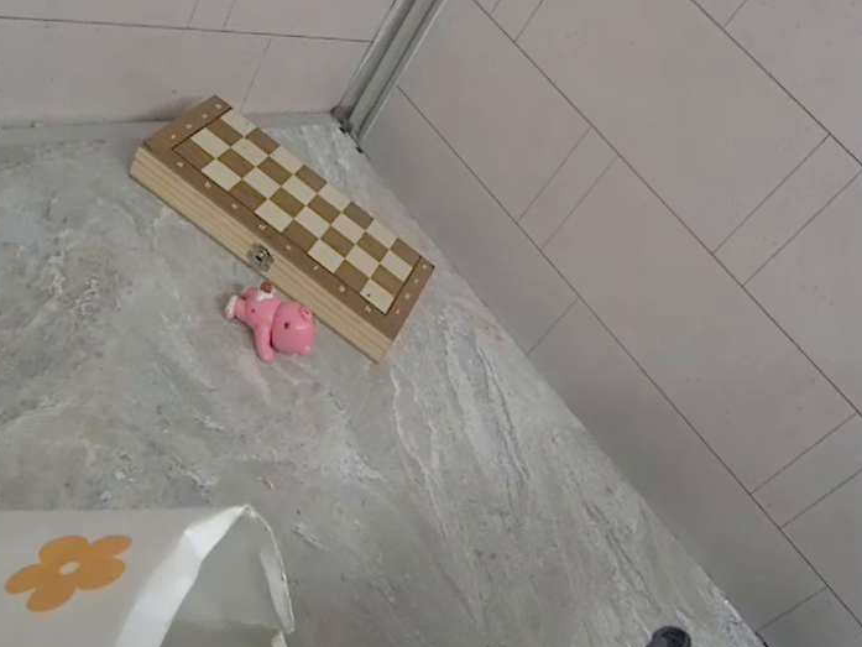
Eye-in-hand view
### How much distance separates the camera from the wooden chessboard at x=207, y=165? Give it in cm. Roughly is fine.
Roughly 66 centimetres.

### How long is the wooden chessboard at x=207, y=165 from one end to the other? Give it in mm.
Roughly 242 millimetres.

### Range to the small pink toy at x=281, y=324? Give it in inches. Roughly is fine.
Roughly 24 inches.

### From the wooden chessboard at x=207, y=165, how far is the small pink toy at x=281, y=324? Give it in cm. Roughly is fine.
Roughly 15 centimetres.

